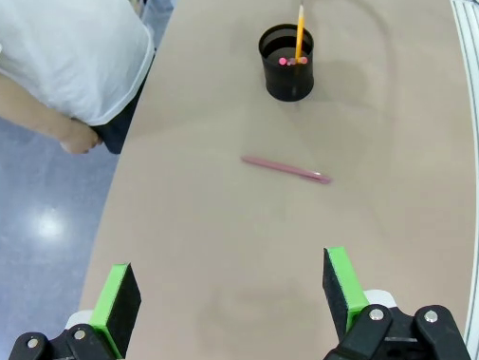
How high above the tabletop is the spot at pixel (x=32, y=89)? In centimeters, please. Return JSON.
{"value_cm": 10.6}

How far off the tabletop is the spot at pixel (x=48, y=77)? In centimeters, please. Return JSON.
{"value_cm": 11.5}

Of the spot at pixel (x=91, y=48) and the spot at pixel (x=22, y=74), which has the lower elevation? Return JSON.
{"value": "spot at pixel (x=91, y=48)"}

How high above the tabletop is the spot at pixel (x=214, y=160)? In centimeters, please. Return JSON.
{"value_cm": 0.0}

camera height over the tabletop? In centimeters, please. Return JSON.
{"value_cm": 49.9}

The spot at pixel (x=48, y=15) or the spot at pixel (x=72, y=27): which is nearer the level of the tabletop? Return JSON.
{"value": "spot at pixel (x=72, y=27)"}

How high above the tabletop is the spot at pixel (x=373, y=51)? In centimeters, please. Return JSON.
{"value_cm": 0.0}

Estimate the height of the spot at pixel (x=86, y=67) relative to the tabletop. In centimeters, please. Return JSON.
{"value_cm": 7.0}

